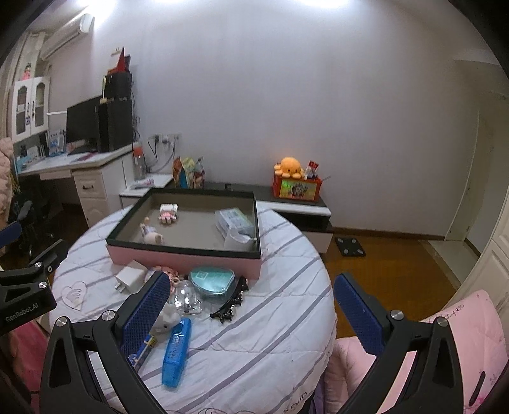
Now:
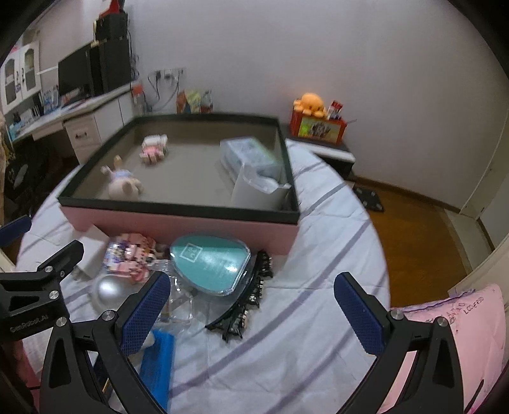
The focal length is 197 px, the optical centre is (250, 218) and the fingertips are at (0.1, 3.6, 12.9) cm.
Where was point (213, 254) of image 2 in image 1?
[214, 275]
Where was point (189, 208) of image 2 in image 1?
[198, 250]
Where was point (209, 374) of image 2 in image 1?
[212, 341]
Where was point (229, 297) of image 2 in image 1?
[223, 300]
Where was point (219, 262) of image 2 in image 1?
[218, 279]
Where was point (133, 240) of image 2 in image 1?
[165, 270]
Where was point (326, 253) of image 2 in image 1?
[283, 277]
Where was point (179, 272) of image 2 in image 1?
[194, 284]
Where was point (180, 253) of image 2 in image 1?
[195, 275]
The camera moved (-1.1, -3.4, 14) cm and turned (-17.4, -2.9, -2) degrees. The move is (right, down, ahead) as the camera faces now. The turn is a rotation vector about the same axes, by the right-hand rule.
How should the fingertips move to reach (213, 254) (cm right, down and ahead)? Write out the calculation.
Match in image 1: (214, 275)
Lens distortion: too large to triangulate
Estimated depth ≈ 15.8 cm
Right of the camera ≈ -3.1 cm
Down from the camera ≈ 3.0 cm
From the fingertips = (right, down, depth) − fingertips = (-3.1, 3.0, 15.8) − (0.1, 3.6, 12.9) = (-3.2, -0.6, 2.9) cm
Would closing now pinch that exact spot? no
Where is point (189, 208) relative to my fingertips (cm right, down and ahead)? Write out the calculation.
Match in image 1: (198, 250)
Lens distortion: too large to triangulate
Estimated depth ≈ 15.4 cm
Right of the camera = (x − centre x) × depth / focal length = (189 − 250) × 15.4 / 197 = -4.8 cm
Down from the camera = (y − centre y) × depth / focal length = (208 − 218) × 15.4 / 197 = -0.8 cm
From the fingertips = (right, down, depth) − fingertips = (-4.8, -0.8, 15.4) − (0.1, 3.6, 12.9) = (-4.9, -4.4, 2.5) cm
Would closing now pinch that exact spot? no
